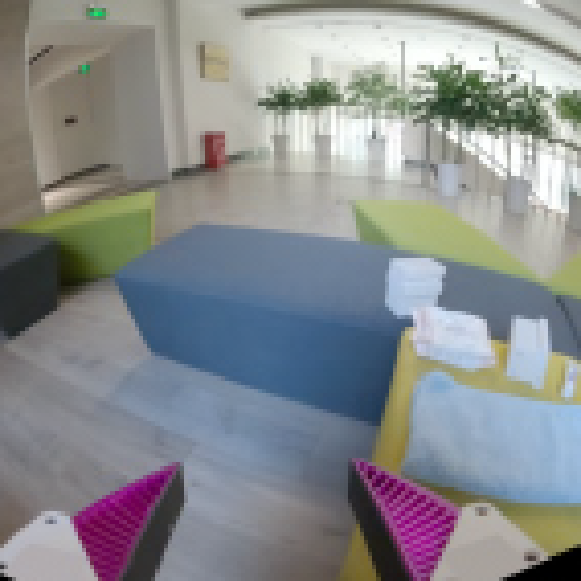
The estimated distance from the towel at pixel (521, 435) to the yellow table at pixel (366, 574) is 31 cm.
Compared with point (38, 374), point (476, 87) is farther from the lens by 199 cm.
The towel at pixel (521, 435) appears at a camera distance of 37 cm.
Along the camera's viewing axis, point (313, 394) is 97 cm out.
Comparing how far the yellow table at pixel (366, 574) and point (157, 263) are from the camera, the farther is point (157, 263).
